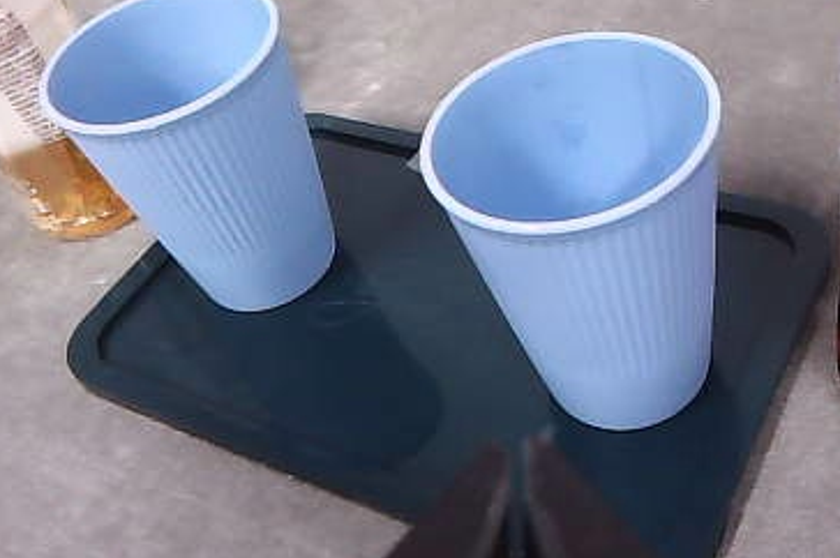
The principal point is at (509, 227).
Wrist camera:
Operator: What translation vector, in mm, points from the camera to the blue cup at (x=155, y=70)? Axes: x right, y down, z forward.
Robot: [-130, -58, 383]
